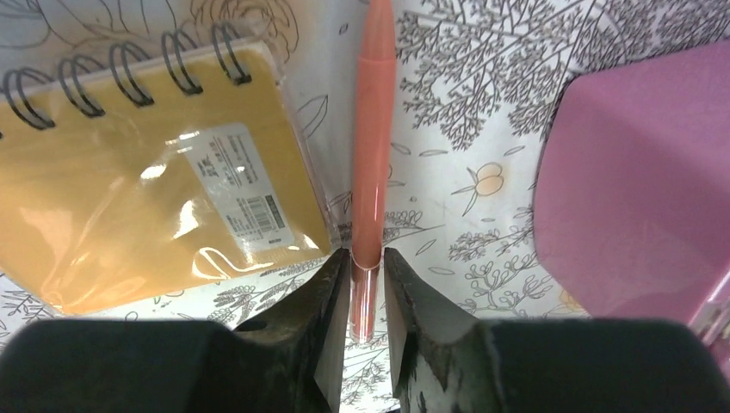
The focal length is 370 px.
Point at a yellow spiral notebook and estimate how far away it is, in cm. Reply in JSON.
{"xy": [158, 204], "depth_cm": 11.6}
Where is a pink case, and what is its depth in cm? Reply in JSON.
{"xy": [632, 193], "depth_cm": 10.4}
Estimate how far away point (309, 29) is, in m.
0.101
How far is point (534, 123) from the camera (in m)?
0.129
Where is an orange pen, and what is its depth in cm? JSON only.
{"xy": [376, 62], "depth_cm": 10.3}
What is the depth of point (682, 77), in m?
0.110
